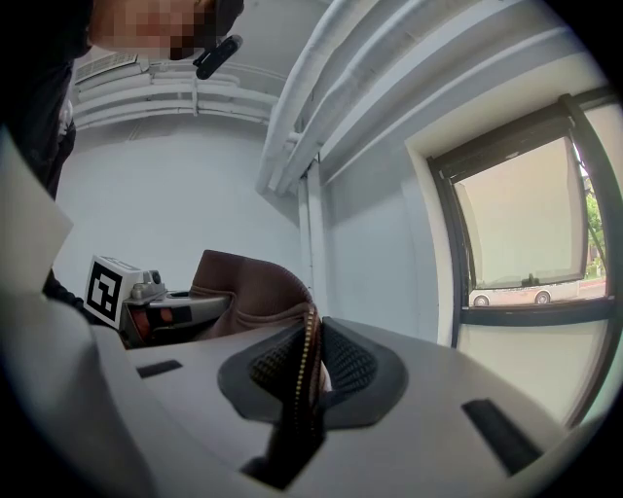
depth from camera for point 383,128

672 mm

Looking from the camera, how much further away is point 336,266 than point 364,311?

273 mm

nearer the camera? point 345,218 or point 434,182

Point 434,182

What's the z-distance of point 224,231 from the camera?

1149 mm

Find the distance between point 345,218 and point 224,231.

999 mm

